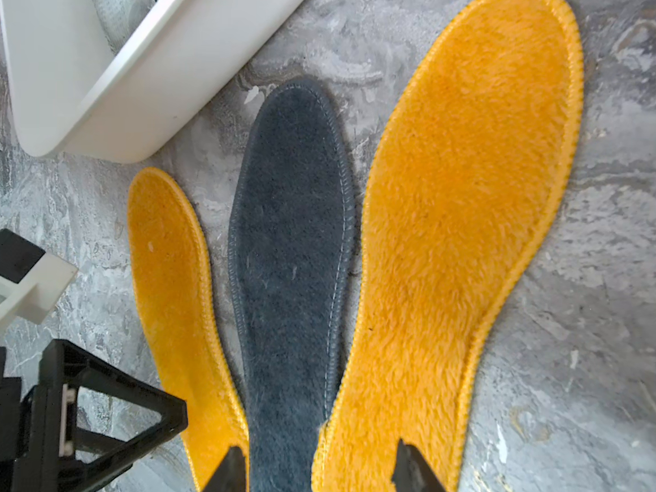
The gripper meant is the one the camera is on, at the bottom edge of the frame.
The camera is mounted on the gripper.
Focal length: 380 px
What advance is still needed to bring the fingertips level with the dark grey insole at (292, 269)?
~4.6 inches
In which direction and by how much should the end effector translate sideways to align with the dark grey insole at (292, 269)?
Left by 0.7 inches
